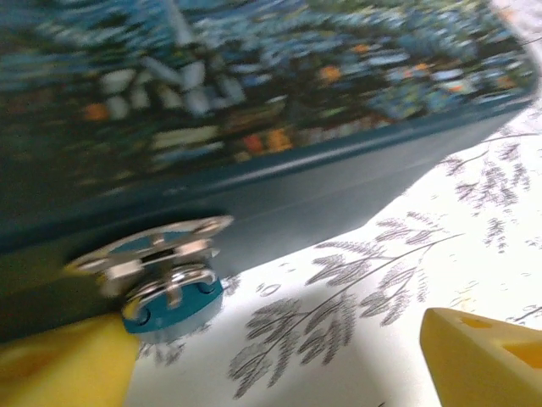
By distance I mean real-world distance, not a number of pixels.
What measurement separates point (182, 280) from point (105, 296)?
1.8cm

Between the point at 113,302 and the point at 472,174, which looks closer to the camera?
the point at 113,302

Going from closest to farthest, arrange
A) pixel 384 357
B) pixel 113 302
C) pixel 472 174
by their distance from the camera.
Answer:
1. pixel 113 302
2. pixel 384 357
3. pixel 472 174

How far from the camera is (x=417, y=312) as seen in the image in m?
0.125

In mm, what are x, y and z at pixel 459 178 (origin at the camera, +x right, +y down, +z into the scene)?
(93, -12, 162)

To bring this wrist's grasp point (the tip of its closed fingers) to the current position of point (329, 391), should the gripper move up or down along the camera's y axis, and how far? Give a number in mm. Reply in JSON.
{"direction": "down", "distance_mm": 26}

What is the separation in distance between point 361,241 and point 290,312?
4.1 centimetres

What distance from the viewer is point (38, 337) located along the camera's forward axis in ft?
0.246

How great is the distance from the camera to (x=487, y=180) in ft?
0.543

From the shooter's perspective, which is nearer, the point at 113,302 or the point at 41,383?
the point at 41,383

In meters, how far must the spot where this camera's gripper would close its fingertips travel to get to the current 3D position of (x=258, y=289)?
0.023

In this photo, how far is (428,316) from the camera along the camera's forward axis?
88 millimetres

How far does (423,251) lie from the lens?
13.8 centimetres

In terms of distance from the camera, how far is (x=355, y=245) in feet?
0.431

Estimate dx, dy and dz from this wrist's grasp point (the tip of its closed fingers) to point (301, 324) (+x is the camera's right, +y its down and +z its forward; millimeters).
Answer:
(9, 7, 20)

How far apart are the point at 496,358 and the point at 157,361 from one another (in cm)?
8.6

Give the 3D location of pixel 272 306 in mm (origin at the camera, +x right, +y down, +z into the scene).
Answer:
(1, 35, 113)

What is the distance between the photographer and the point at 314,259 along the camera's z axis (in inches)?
4.90

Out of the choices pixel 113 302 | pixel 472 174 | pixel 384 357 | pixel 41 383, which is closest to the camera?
pixel 41 383

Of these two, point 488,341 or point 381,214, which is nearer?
point 488,341

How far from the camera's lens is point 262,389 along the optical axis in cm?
10.1

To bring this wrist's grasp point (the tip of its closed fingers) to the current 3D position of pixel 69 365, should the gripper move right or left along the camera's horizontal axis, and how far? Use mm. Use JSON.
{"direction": "left", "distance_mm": 41}

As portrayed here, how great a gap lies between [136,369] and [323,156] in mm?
82

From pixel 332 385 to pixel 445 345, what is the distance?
0.140ft

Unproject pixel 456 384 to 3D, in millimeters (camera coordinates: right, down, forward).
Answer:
(43, 42, 76)

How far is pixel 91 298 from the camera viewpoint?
0.076 meters

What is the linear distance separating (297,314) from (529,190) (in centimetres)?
14.4
